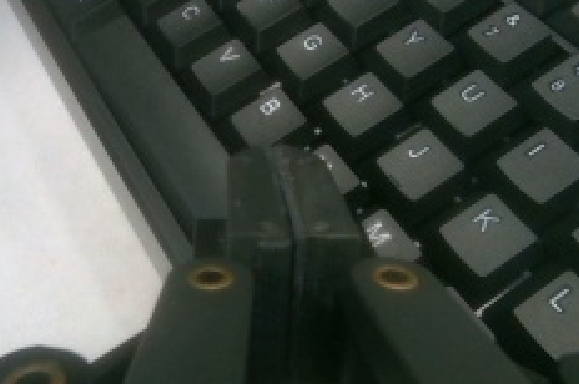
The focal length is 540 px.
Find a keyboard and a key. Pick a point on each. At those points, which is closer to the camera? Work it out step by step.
Keyboard: at (318, 3), depth: about 14.1 cm
Key: at (365, 118), depth: about 11.9 cm
Comparison: 11.9 < 14.1
Answer: key
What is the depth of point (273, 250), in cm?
7.3
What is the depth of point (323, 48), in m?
0.13
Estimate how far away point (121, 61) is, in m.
0.14
